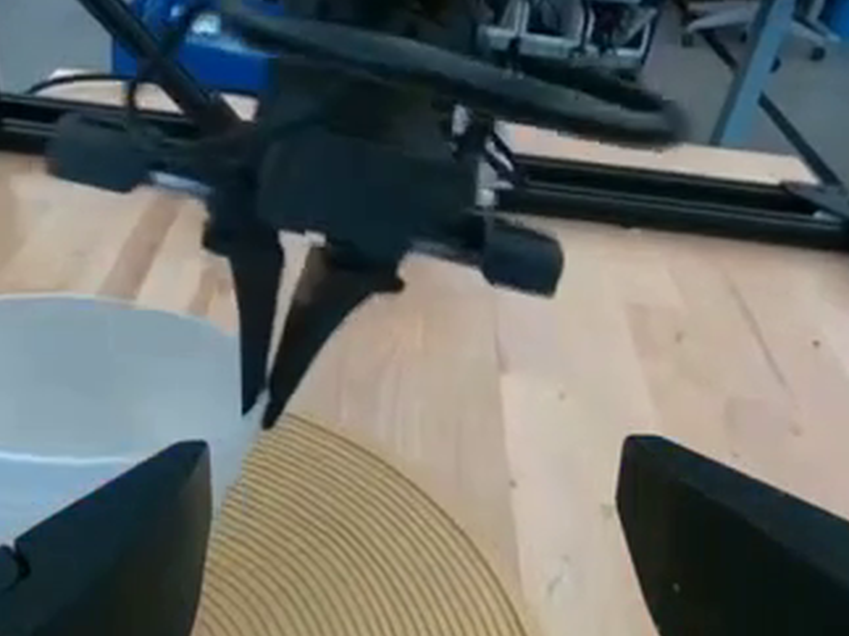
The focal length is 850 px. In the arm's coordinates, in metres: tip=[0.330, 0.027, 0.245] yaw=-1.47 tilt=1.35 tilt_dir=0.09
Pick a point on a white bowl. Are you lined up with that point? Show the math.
White bowl: pixel (24, 390)
Where the gripper would land if it went straight down: below the picture
Gap right in the picture ≈ -0.135 m
Gap up in the picture ≈ 0.214 m
Picture right, in the arm's axes = (cos(yaw), sin(yaw)) = (cos(-1.47), sin(-1.47)) = (0.101, -0.995)
Picture up, in the arm's axes = (-sin(yaw), cos(yaw)) = (0.995, 0.101)
Move = gap right × picture right + gap up × picture up = -0.135 × (0.101, -0.995) + 0.214 × (0.995, 0.101) = (0.199, 0.156) m
New position = tip + move = (0.330, 0.027) + (0.199, 0.156) = (0.529, 0.183) m
Distance to move = √(0.199² + 0.156²) = 0.253 m
Lined up (within 0.02 m)? 0.253 ≥ 0.02, so no
